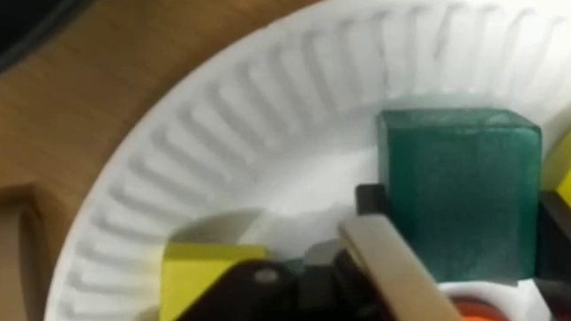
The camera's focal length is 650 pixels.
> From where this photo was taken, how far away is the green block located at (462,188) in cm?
15.1
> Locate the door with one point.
Not in this picture
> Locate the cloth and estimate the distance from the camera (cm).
Not found
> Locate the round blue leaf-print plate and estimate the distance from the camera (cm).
Round blue leaf-print plate not found
